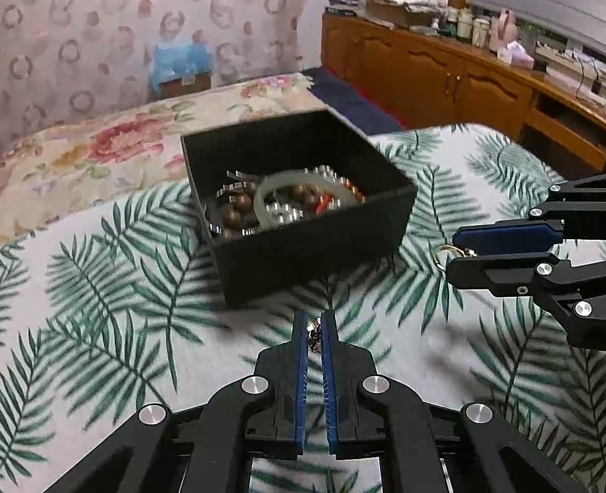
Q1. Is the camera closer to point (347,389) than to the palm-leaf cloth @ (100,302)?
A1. Yes

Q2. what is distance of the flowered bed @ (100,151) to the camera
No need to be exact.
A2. 90 cm

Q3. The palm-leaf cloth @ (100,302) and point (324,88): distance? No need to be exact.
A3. 126 cm

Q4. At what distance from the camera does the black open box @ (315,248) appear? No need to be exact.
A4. 19 cm

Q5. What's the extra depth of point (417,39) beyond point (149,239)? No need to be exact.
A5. 109 cm

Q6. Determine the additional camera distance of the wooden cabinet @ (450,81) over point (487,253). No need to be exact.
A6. 110 cm

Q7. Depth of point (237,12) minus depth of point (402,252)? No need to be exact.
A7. 137 cm

